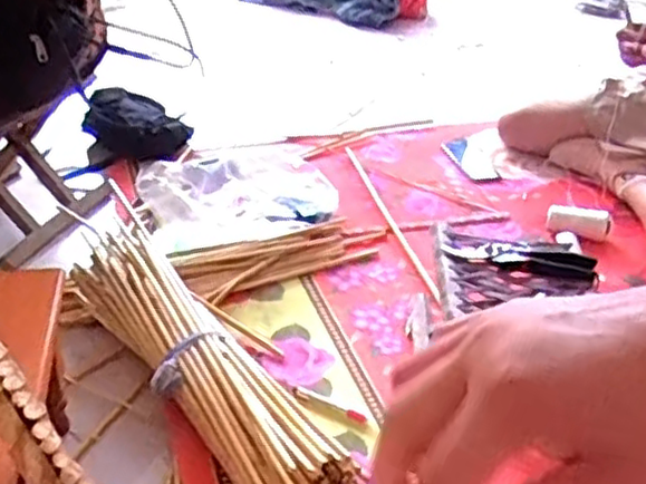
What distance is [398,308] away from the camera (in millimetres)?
1251

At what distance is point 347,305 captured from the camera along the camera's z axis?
49.40 inches

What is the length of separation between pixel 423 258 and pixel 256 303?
305 millimetres

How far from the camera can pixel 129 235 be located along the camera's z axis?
1240 mm

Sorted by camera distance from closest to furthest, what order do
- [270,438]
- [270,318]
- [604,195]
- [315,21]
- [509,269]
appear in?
[270,438]
[509,269]
[270,318]
[604,195]
[315,21]

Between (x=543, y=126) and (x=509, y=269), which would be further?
(x=543, y=126)

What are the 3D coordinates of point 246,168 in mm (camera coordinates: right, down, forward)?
(-151, -143, 1533)

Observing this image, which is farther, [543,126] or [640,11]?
[640,11]

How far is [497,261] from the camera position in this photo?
1.078m

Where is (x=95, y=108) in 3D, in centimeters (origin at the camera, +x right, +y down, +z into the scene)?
(-47.2, -27.6, 163.2)

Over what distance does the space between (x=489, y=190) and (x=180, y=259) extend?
0.645m

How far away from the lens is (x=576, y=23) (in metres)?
2.390

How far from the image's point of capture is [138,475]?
981 millimetres

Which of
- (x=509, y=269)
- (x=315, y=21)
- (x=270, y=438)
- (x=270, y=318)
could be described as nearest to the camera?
(x=270, y=438)

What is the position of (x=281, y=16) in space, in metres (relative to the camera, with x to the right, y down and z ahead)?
(-0.125, -0.687, 2.377)

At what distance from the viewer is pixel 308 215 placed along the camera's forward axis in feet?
4.575

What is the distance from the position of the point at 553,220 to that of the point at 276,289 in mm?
519

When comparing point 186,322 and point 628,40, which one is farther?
point 628,40

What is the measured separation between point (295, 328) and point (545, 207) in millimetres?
604

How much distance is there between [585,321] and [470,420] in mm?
54

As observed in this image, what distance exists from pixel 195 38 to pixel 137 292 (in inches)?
57.98

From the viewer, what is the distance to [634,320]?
26.4cm

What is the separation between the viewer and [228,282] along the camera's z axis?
1.272 meters
